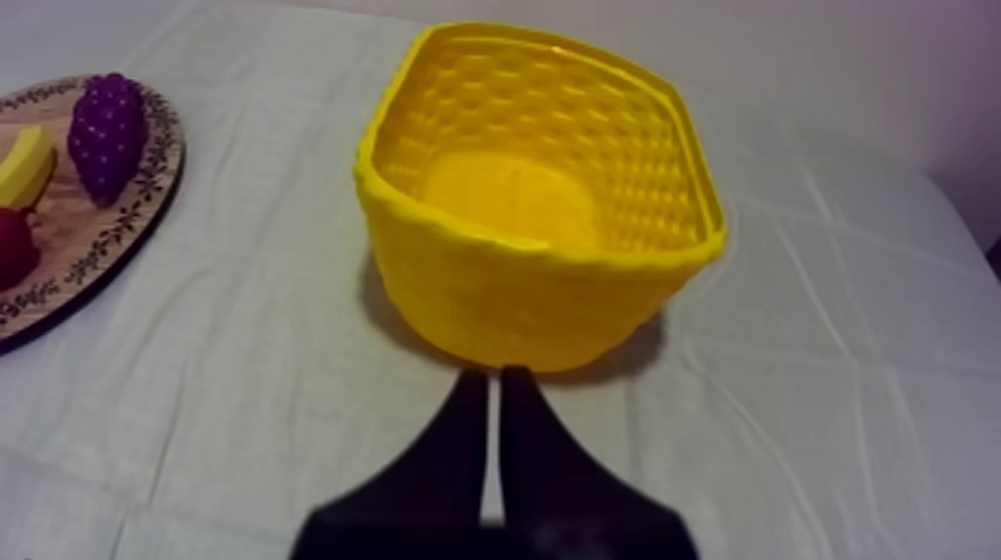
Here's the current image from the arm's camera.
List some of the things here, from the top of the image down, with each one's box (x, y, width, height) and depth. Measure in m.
yellow plastic basket: [356, 24, 369, 347], 0.414 m
purple grape bunch: [67, 73, 80, 134], 0.307 m
round wooden plate: [0, 76, 185, 278], 0.290 m

